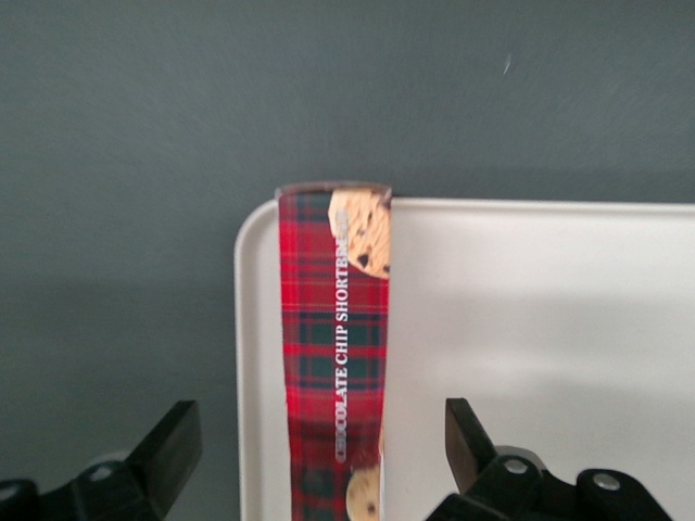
The camera depth at the spot at pixel x=376, y=61 is 21.6 centimetres.
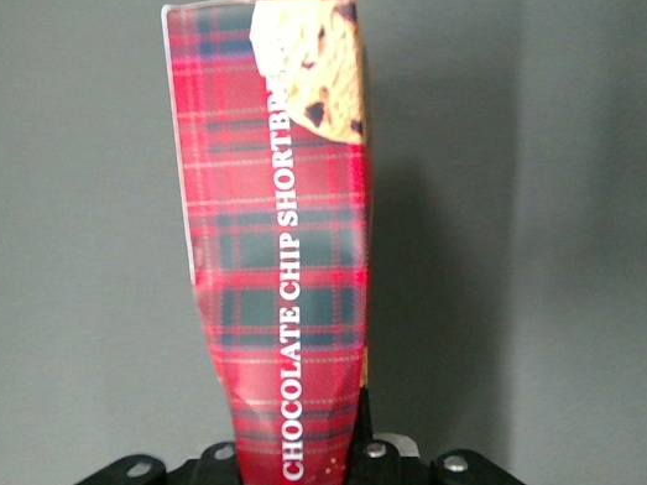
The camera depth at the spot at pixel x=499, y=260 is 20.1 centimetres.
